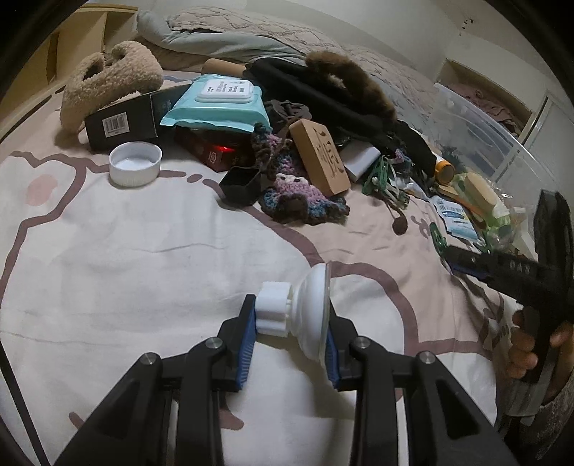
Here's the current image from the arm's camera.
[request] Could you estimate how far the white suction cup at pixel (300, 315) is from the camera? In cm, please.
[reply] Depth: 9.5 cm.
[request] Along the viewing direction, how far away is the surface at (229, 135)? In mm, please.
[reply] 193 mm, roughly.
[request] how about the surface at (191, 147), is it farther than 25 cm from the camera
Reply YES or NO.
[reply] NO
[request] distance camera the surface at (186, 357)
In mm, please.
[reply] About 66 mm from the camera.
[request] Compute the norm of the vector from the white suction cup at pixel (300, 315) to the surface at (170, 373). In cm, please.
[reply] Just about 6.0 cm.
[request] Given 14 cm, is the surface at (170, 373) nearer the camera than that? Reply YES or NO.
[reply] YES
